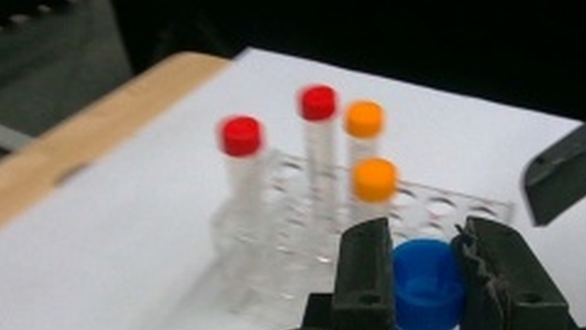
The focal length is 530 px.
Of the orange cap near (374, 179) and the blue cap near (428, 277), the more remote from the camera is the orange cap.
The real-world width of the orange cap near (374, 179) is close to 20 millimeters.
